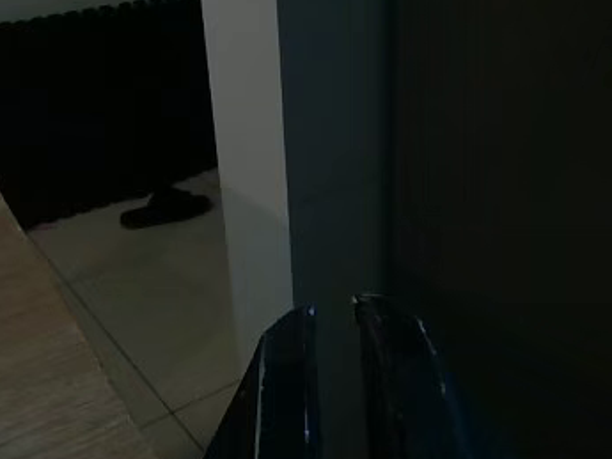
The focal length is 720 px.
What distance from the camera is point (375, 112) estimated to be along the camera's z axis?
771 millimetres

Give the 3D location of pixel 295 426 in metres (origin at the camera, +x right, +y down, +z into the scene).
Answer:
(-0.001, 0.021, 0.078)

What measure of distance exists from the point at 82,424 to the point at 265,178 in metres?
0.541

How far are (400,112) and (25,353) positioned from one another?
0.544 meters

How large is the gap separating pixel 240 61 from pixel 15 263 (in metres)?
0.438

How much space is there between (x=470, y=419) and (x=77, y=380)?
0.207 metres

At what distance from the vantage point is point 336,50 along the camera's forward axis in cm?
71.0

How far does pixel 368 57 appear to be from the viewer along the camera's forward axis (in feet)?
2.417

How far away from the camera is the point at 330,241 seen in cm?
80.3

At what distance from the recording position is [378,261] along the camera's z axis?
0.858 meters

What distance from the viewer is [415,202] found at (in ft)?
2.543

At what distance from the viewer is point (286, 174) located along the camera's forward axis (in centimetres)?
73.2

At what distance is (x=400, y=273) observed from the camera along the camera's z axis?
0.836 metres

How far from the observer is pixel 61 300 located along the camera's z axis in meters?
0.313

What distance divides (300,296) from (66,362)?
542mm

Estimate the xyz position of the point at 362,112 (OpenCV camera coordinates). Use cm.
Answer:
(6.1, -12.7, 76.1)

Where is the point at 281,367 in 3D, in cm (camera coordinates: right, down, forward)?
(-0.3, 1.6, 8.6)
